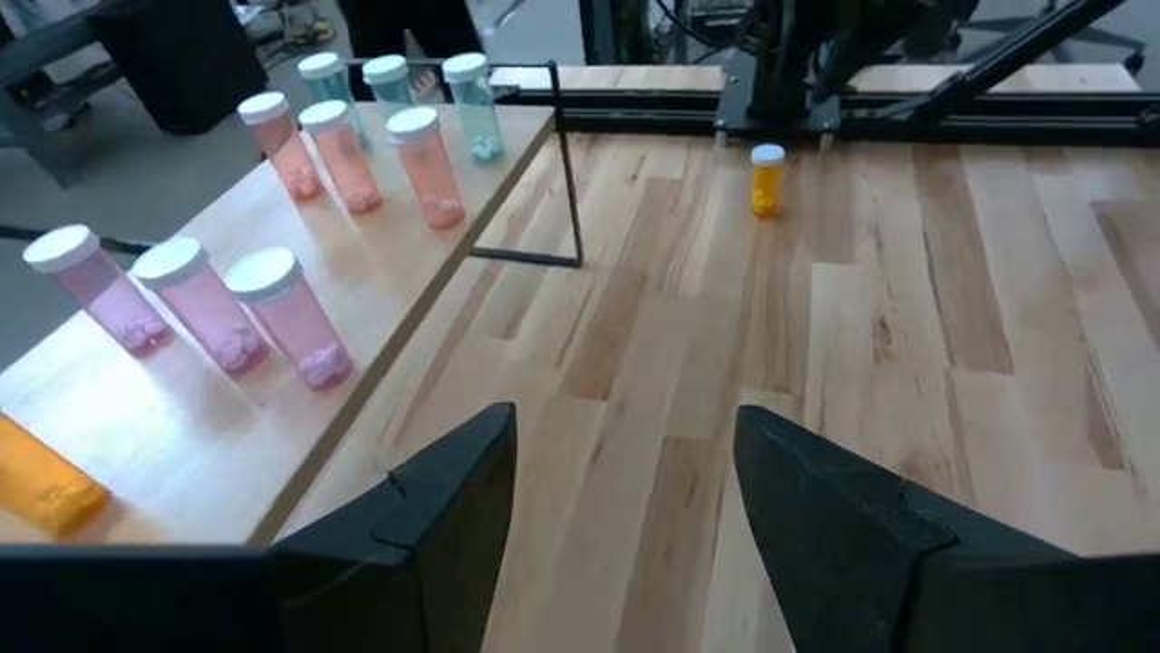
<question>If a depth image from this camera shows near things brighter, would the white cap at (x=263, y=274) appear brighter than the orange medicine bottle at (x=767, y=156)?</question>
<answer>yes</answer>
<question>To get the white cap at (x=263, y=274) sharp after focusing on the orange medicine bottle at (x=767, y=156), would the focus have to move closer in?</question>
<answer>yes</answer>
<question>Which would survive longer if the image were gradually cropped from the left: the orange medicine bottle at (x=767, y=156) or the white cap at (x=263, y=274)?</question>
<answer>the orange medicine bottle</answer>
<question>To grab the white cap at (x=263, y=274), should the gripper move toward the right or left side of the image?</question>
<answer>left</answer>
